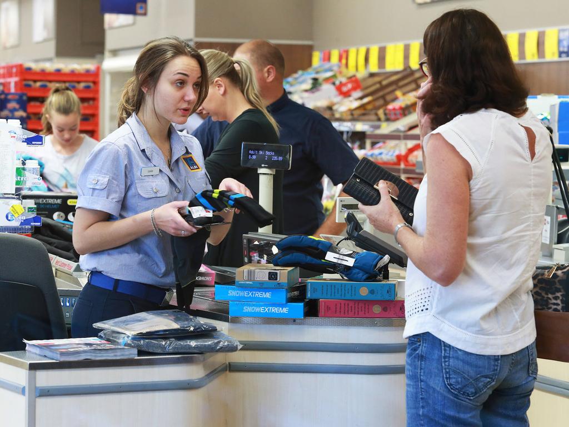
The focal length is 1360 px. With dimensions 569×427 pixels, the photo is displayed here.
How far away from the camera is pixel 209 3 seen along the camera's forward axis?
15526 millimetres

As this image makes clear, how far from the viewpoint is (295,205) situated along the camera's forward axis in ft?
23.4

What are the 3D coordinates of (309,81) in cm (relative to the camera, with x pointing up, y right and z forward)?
(133, 25, 1370)

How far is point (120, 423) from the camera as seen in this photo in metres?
3.91

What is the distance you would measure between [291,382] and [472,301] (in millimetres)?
1341

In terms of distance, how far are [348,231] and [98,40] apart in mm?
21944

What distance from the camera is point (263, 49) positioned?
7.75 metres

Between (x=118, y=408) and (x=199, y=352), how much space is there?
12.1 inches

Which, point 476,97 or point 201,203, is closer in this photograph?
point 476,97

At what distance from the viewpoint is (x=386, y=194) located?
12.1ft

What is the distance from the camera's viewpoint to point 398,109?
11.6m

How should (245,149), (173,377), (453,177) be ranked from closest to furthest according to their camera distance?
(453,177) → (173,377) → (245,149)

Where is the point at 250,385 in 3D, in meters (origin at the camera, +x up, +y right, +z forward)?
(-0.56, -0.11, 4.45)

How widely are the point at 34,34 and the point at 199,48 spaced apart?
1249 centimetres

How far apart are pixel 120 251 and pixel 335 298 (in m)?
0.70

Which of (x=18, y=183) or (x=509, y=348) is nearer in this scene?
(x=509, y=348)

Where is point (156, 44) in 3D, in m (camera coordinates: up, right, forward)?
(0.55, -0.41, 4.42)

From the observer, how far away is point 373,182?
3917 mm

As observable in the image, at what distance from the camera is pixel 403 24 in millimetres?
13869

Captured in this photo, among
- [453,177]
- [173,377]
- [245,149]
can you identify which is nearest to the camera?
[453,177]

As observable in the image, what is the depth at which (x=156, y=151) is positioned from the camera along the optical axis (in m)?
4.39

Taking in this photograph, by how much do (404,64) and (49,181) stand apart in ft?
14.8

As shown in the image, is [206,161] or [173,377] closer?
[173,377]
